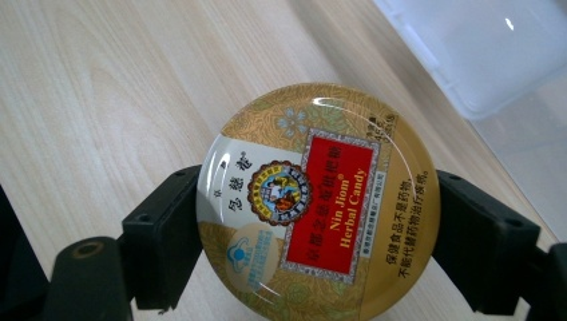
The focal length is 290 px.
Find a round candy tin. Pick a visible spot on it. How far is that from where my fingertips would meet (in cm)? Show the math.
Where the fingertips would meet: at (306, 177), depth ≈ 11.2 cm
Round candy tin: at (317, 195), depth ≈ 7.8 cm
Ahead = object depth − fingertip depth = 7.8 − 11.2 = -3.4 cm
Right of the fingertips ≈ 0.0 cm
Down from the fingertips ≈ 0.3 cm
Total distance = √(ahead² + right² + down²) = √((-3.4)² + 0.0² + 0.3²) = 3.4 cm
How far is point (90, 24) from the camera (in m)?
0.17
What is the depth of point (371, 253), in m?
0.08
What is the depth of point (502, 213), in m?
0.07
